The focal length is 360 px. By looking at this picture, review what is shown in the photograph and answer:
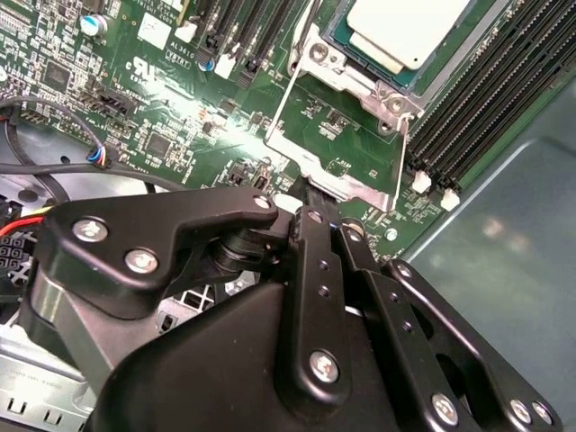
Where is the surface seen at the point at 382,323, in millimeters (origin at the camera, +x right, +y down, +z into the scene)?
(23, 26, 85)

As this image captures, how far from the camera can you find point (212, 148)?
0.20 metres

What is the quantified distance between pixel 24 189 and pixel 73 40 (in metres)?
0.11

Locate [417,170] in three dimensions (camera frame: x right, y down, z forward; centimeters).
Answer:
(6.9, -2.3, 18.9)

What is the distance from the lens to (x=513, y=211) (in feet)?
0.56

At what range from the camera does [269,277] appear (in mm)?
117

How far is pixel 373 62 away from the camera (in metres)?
0.17

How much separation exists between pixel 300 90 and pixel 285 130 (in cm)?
2.2

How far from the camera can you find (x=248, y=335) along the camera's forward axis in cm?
7.1

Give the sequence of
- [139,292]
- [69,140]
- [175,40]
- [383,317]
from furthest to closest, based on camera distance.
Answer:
[69,140]
[175,40]
[383,317]
[139,292]

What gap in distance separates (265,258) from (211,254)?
1.7cm

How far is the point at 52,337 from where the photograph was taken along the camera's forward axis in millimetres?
74

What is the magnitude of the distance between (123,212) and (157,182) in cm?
13.0

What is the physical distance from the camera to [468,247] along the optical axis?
0.19m

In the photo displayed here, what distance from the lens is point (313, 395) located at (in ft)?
0.19

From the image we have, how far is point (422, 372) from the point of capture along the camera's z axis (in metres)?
0.07

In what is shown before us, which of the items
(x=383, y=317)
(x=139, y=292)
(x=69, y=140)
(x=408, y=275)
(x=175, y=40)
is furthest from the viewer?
(x=69, y=140)

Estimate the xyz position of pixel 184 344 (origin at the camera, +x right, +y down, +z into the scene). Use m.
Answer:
(-0.018, 0.023, 0.062)

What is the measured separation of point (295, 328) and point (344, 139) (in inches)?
5.58

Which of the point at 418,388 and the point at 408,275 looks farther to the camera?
the point at 408,275

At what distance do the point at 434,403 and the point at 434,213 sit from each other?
0.541 ft

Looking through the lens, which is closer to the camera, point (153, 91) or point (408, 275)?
point (408, 275)
